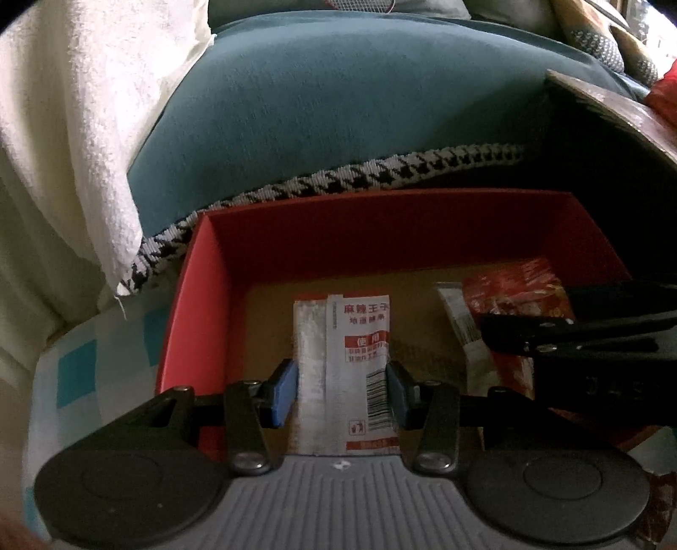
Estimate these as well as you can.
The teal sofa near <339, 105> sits 20.0 centimeters from the camera.
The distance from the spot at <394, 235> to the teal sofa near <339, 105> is 10.3 centimeters.
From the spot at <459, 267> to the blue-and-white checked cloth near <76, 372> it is 32.6 centimeters.
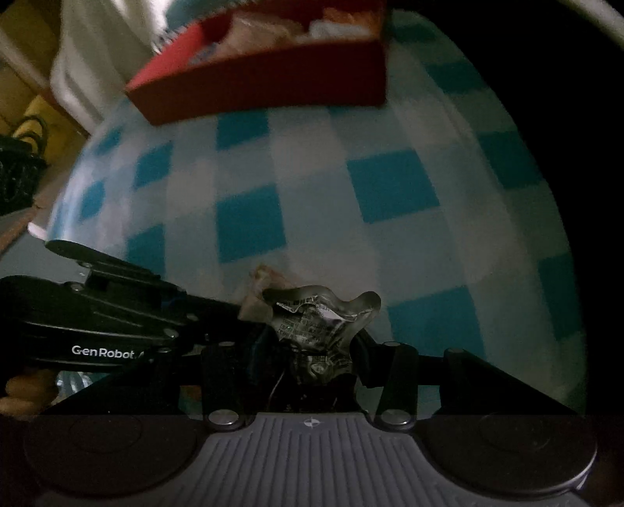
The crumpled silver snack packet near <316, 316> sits 12.0 centimeters from the camera.
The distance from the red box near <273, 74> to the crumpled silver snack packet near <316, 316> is 20.5 centimeters.
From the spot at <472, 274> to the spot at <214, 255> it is 17.6 centimeters.
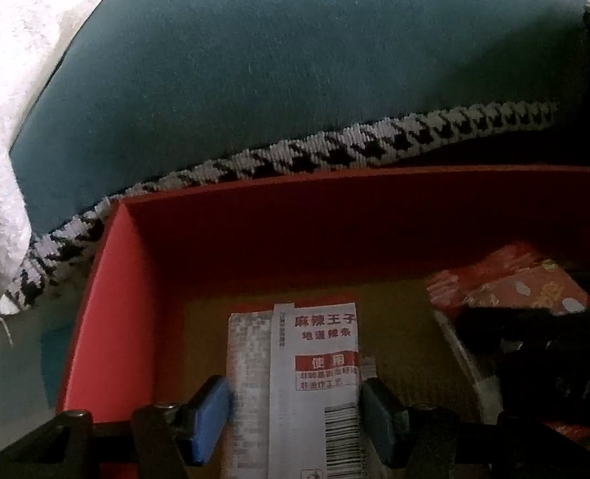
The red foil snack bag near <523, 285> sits 17.0 centimeters from the camera.
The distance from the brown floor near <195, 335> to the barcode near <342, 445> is 10.0 centimeters.
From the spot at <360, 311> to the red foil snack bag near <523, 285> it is 8.3 centimeters.
